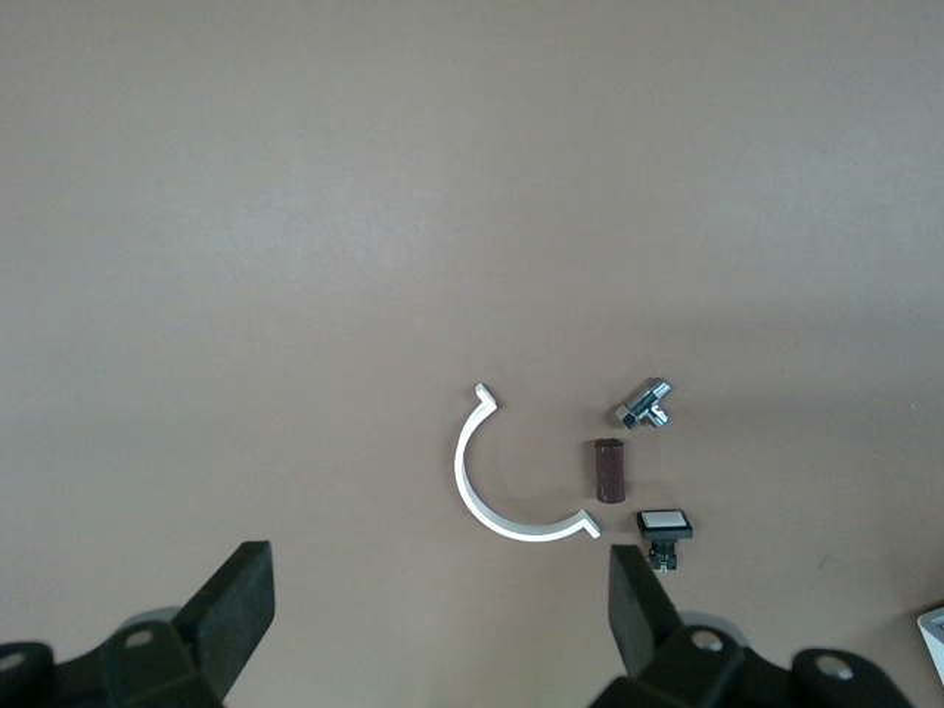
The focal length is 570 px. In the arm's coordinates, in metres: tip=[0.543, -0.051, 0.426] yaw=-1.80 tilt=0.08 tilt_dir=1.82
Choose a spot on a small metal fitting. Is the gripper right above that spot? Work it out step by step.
Small metal fitting: at (643, 409)
Where the gripper would land: (495, 368)
Error right in the image: about 0.148 m
Error up in the image: about -0.040 m
Image right, in the arm's axes = (cos(yaw), sin(yaw)) = (cos(-1.80), sin(-1.80)) = (-0.227, -0.974)
Image up, in the arm's axes = (-sin(yaw), cos(yaw)) = (0.974, -0.227)
Move = error right * image right + error up * image up = 0.148 * (-0.227, -0.974) + (-0.040) * (0.974, -0.227) = (-0.073, -0.135) m
Goal = tip + move = (0.543, -0.051) + (-0.073, -0.135) = (0.470, -0.186) m
Length of the move = sqrt((-0.073)^2 + (-0.135)^2) = 0.153 m
Lined up (within 0.02 m)? 0.153 >= 0.02, so no
